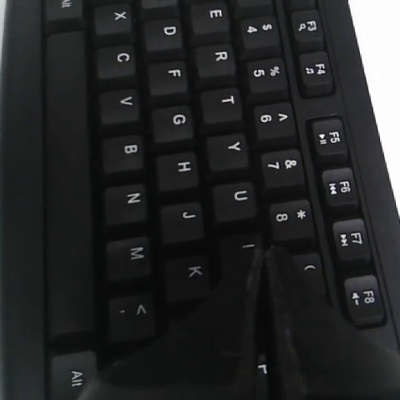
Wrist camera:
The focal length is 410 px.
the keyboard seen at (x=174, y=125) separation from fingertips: 0.073 m
